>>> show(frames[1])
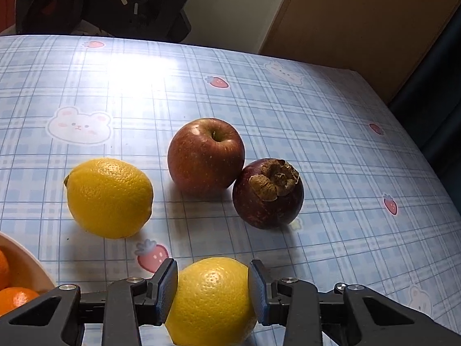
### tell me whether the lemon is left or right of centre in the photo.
left

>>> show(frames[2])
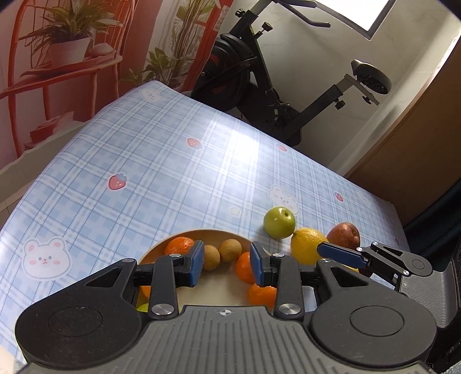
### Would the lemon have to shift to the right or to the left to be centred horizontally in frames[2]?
left

